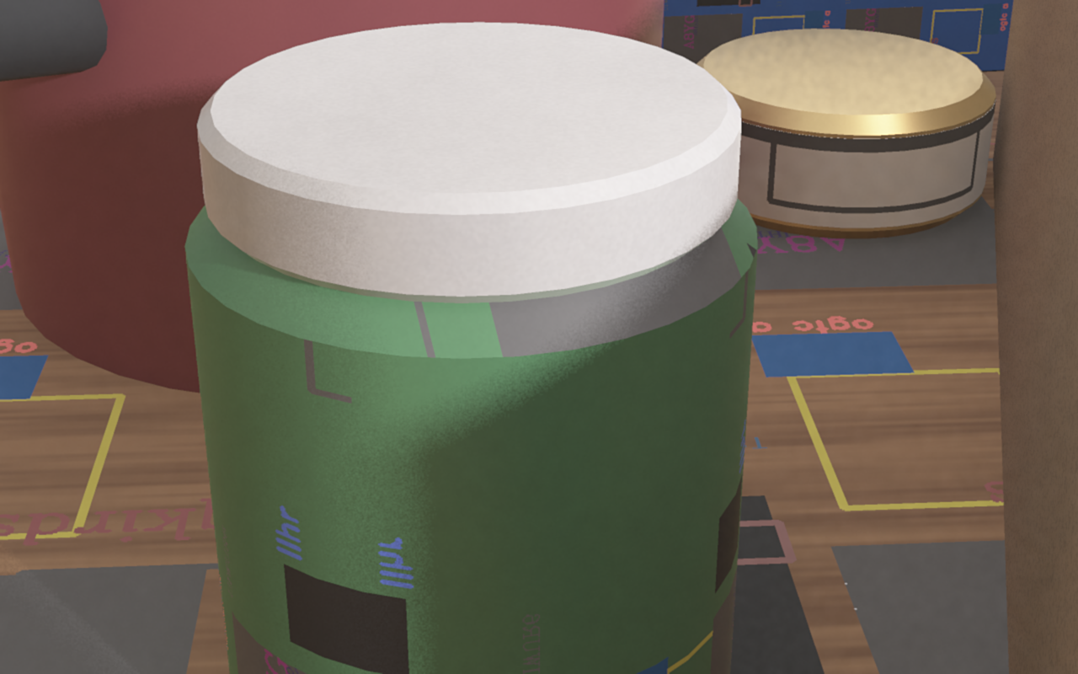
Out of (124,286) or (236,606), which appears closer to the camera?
(236,606)

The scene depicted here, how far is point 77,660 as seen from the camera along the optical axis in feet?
0.955

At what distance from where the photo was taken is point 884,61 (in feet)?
1.562

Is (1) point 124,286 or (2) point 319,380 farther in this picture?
(1) point 124,286

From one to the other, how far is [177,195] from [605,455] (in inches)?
6.42

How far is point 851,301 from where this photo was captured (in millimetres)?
418

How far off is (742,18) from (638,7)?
0.187 meters

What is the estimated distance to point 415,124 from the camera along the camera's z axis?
0.746 ft

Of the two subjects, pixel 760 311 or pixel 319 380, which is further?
pixel 760 311

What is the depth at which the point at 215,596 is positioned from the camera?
0.308 meters

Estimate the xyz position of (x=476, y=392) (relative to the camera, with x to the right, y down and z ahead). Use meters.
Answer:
(-0.008, 0.007, 0.212)

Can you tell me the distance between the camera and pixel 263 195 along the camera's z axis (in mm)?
214

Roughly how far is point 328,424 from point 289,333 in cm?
1.3

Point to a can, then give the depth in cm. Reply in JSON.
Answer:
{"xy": [856, 131], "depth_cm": 43.5}

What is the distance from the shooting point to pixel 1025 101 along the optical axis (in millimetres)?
392

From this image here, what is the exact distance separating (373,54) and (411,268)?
0.192ft

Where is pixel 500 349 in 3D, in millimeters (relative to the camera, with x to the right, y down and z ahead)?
(-5, 2, 211)

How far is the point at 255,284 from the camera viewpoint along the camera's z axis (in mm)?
222
